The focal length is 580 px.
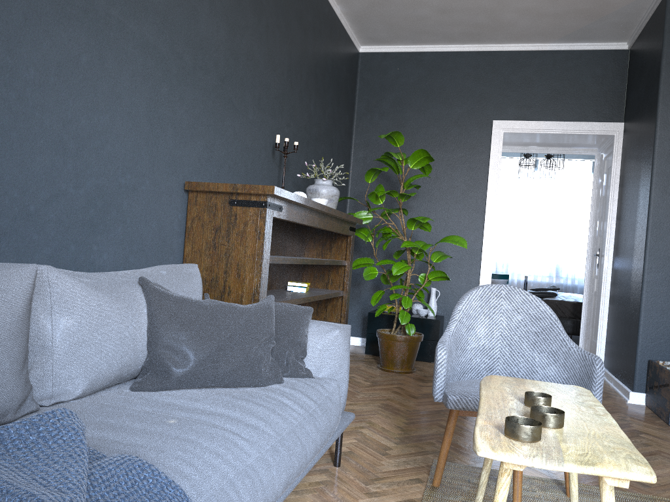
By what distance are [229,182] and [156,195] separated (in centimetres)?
74

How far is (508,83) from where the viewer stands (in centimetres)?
549

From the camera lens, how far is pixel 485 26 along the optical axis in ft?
16.8

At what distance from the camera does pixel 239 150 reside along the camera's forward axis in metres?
3.33

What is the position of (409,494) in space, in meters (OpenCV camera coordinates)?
(0.28, 0.89, 2.19)

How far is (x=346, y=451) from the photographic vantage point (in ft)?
8.56

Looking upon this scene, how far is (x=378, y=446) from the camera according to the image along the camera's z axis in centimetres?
273

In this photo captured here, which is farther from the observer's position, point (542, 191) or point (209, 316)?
point (542, 191)

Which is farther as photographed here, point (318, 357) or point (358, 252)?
point (358, 252)

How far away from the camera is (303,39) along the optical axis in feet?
13.8

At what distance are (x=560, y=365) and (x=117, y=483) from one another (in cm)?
187

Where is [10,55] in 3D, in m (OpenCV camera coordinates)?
(-0.97, -0.61, 1.73)

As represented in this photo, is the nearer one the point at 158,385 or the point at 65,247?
the point at 158,385

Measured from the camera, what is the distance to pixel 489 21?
16.4 feet

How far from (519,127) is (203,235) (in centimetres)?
373

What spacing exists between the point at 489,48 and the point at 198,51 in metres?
3.61

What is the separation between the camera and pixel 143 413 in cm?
153

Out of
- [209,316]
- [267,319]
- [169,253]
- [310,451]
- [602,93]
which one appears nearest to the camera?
[310,451]

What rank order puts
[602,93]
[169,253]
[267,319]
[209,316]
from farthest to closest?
[602,93] → [169,253] → [267,319] → [209,316]

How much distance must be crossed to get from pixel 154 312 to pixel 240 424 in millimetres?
480

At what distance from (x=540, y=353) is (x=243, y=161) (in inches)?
76.8

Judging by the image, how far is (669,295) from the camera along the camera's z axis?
4097 millimetres

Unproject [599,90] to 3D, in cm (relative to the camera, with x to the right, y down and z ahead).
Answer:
(241, -155, 529)
